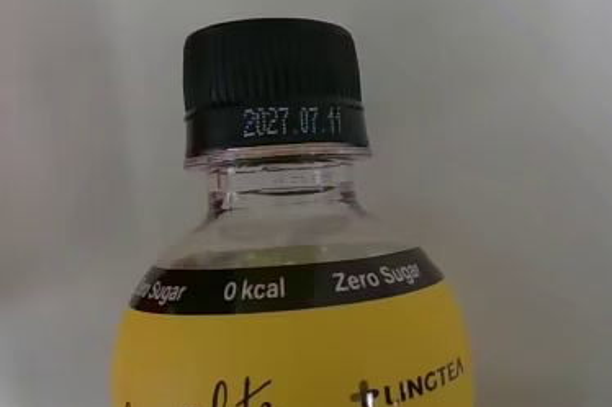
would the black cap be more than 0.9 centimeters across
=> yes
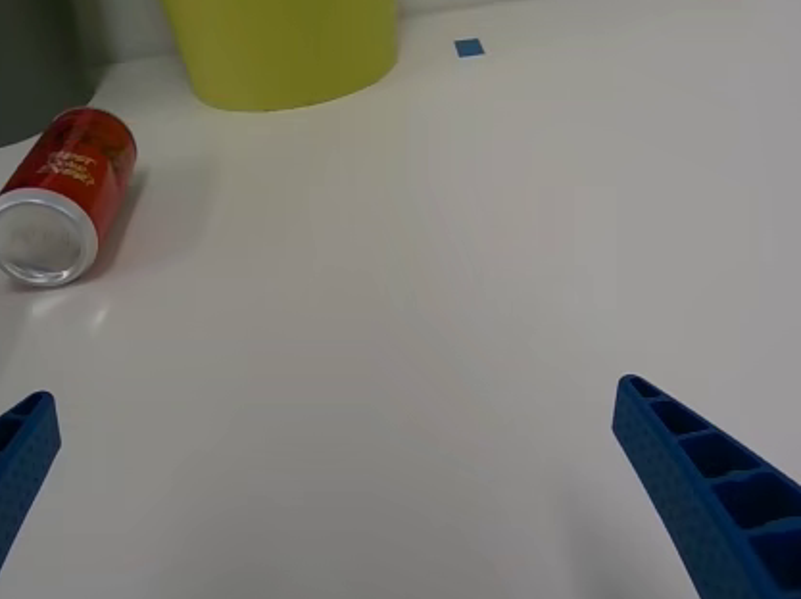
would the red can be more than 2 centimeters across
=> yes
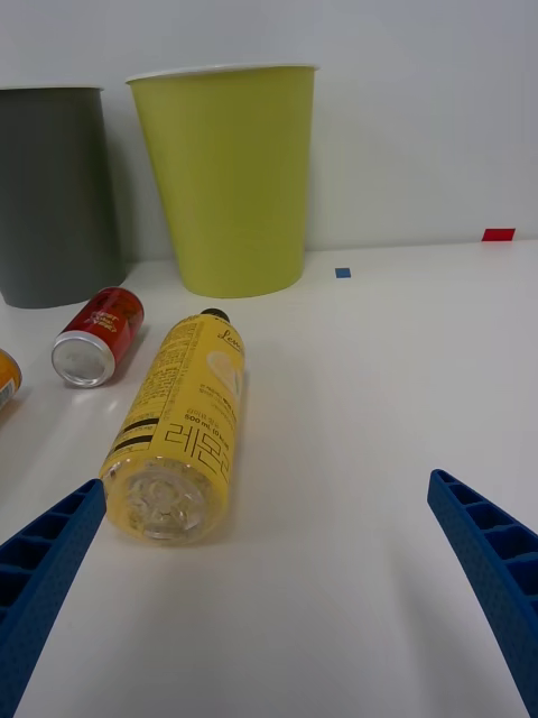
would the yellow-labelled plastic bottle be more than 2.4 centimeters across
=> yes
